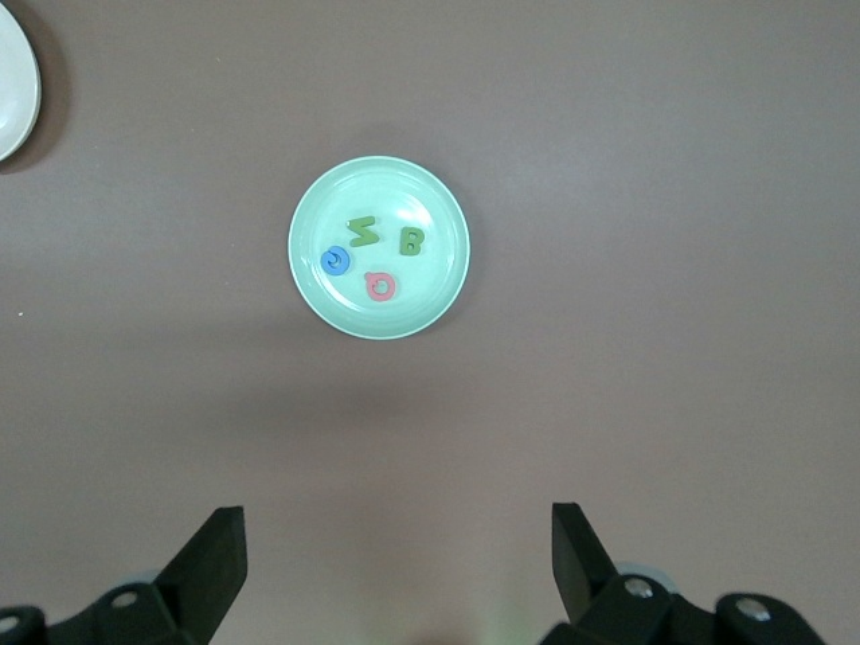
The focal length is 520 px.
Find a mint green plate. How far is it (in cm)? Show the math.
Position in the image: (378, 245)
Edge pixels: (314, 183), (443, 312)
Apparent size = sqrt((443 - 314)^2 + (312 - 183)^2) = 182 px
Real size ≈ 19.7 cm
Distance = focal length * real size / apparent size = 520 * 19.7 / 182 = 56.3 cm
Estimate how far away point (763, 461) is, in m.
0.62
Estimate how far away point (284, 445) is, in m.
0.63
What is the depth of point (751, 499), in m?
0.62
